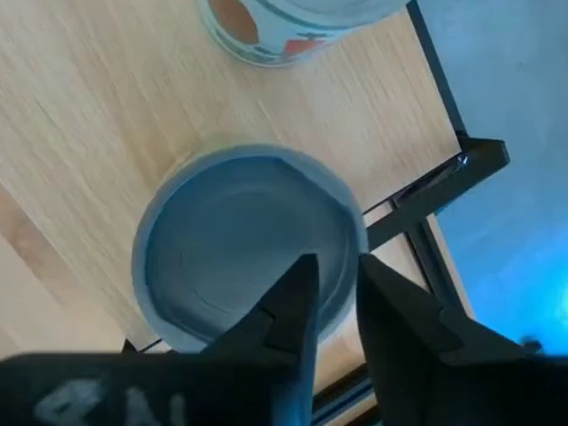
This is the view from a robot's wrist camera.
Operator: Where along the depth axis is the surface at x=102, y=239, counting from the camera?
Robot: About 178 mm.
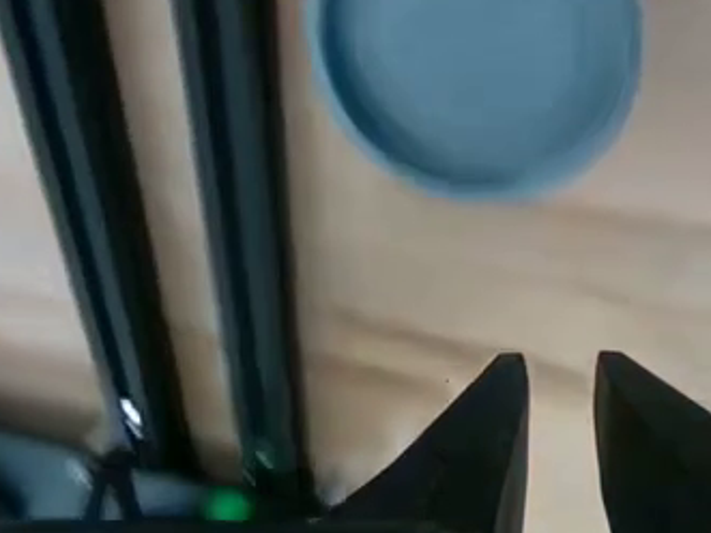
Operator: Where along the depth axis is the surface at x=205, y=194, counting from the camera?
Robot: About 221 mm.
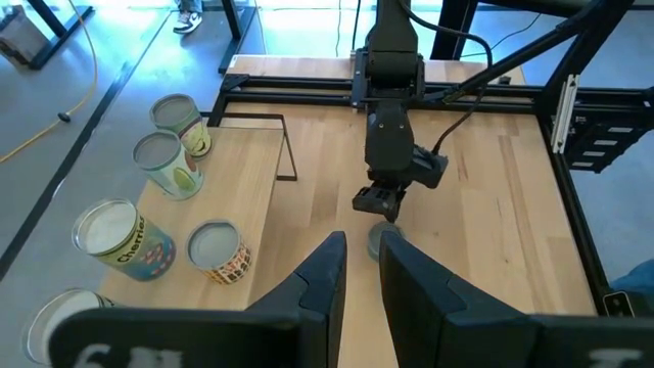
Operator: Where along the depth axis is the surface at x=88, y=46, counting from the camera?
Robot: About 2473 mm.
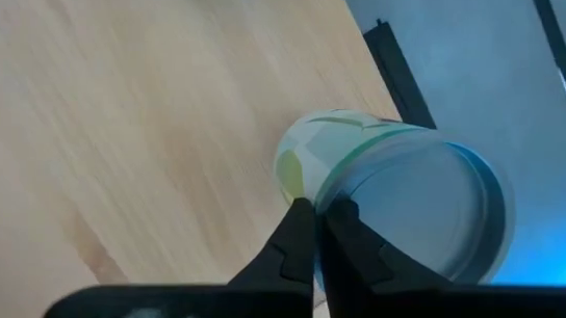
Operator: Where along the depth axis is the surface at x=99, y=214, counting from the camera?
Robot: About 187 mm.
